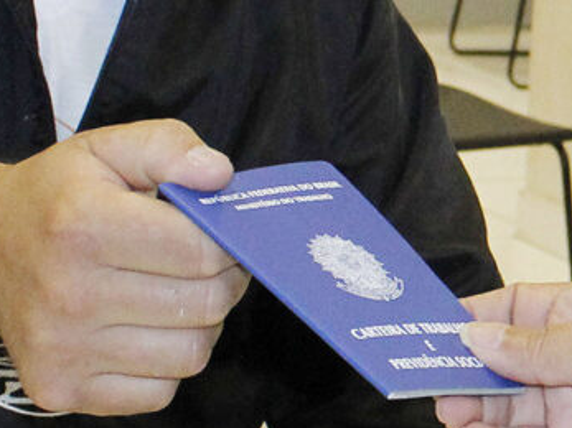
### What is the longest measurement of the blue booklet cover at 345,277? Roughly is fine. Tell me briefly.
Estimated 158 millimetres.

### How far is the blue booklet cover at 345,277 from where the picture was taken? Roughly is fine. Tell me briefly.
It's roughly 829 millimetres from the lens.

